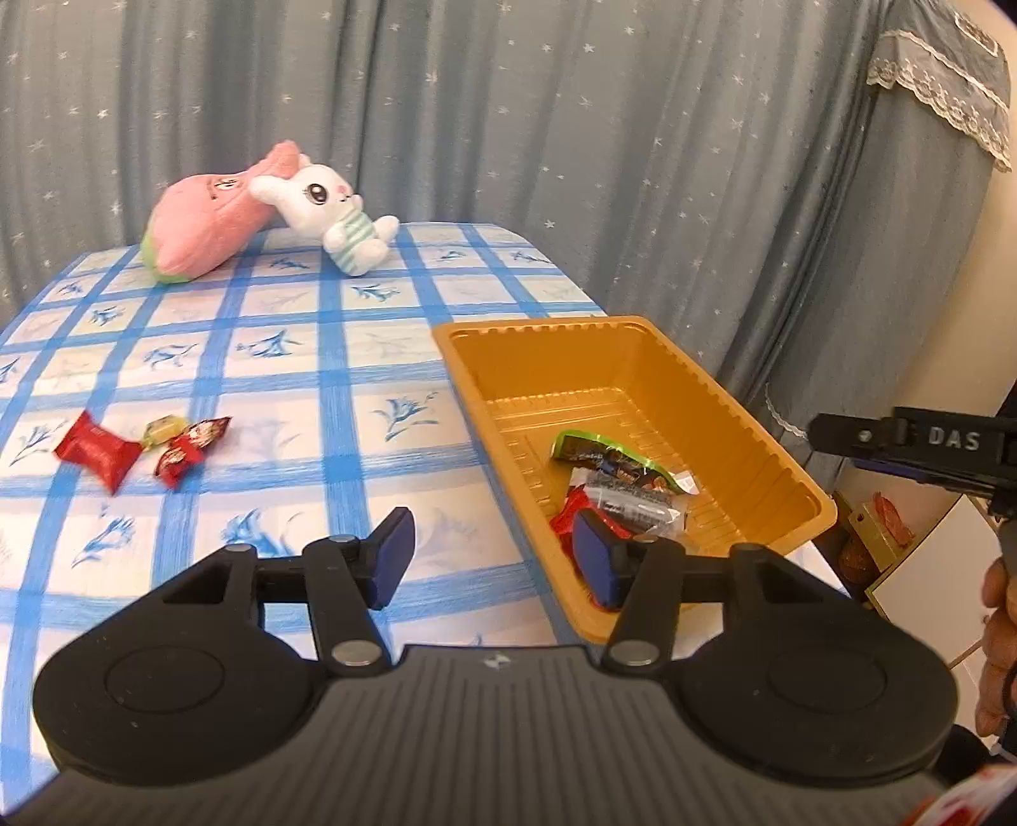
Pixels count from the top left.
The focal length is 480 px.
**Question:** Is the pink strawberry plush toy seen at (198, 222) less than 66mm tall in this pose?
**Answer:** nope

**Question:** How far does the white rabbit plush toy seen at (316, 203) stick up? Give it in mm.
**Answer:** 123

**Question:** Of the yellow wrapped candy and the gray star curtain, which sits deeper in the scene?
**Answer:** gray star curtain

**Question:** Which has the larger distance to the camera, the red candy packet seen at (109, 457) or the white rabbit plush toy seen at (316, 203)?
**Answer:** white rabbit plush toy

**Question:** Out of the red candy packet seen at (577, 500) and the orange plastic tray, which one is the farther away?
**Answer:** orange plastic tray

